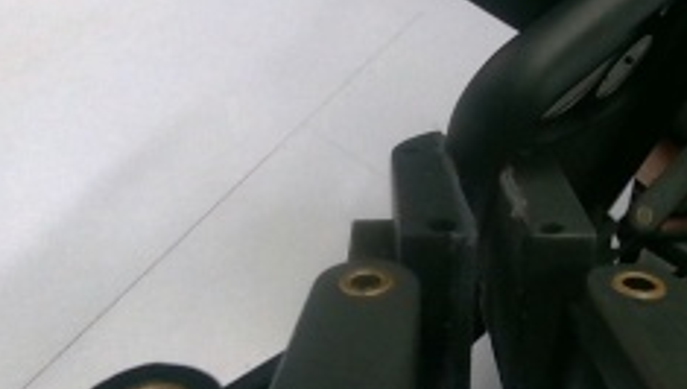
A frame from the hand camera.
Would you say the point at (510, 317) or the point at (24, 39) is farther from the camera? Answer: point at (24, 39)
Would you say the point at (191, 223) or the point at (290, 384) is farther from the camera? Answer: point at (191, 223)
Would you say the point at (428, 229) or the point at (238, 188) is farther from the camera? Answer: point at (238, 188)
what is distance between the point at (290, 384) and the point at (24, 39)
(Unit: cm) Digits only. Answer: 32.3
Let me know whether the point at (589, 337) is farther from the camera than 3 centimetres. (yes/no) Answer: Yes.
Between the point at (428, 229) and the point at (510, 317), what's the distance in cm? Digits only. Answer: 1.9
